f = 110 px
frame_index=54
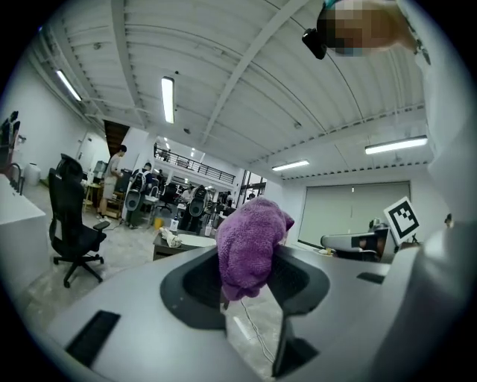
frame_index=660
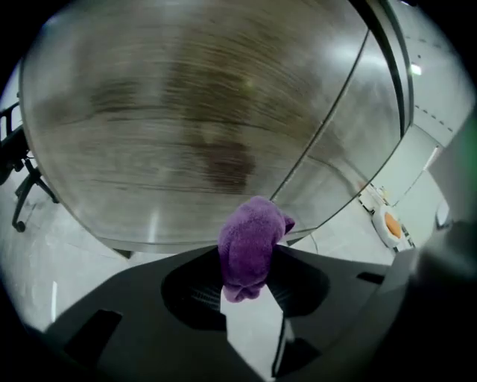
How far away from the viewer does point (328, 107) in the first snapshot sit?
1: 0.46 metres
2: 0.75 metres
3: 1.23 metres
3: 1.23 metres
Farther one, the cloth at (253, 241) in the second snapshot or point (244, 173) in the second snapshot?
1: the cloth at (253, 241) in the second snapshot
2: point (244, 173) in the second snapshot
2: point (244, 173) in the second snapshot
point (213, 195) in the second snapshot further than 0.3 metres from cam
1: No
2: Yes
1: No
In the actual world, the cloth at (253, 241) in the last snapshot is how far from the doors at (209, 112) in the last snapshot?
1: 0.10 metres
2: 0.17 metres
1: 0.10 metres
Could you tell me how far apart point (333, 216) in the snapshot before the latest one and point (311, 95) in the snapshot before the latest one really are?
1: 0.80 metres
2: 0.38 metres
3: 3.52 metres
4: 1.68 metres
3: 3.52 metres
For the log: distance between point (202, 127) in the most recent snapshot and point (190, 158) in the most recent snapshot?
0.03 metres
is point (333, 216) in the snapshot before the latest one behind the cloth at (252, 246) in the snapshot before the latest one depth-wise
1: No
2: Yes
2: Yes
